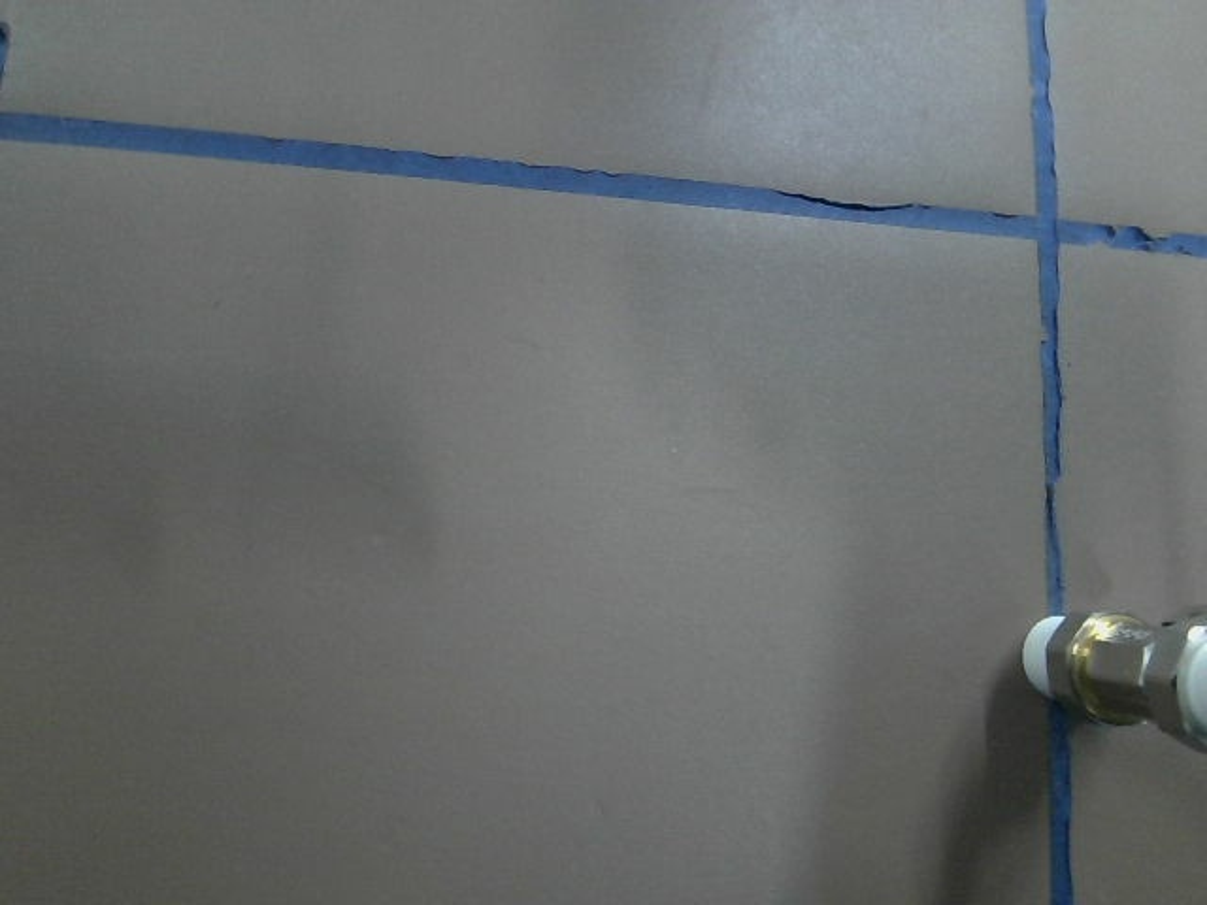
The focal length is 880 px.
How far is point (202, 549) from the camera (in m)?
0.296
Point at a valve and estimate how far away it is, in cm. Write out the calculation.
Position in the image: (1121, 670)
Edge pixels: (1114, 724), (1116, 613)
Apparent size = sqrt((1116 - 1114)^2 + (724 - 613)^2) = 111 px
True size: about 3.9 cm
Depth = focal length * true size / apparent size = 880 * 3.9 / 111 = 30.9 cm
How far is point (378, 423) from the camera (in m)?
0.310
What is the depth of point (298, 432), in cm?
30.5
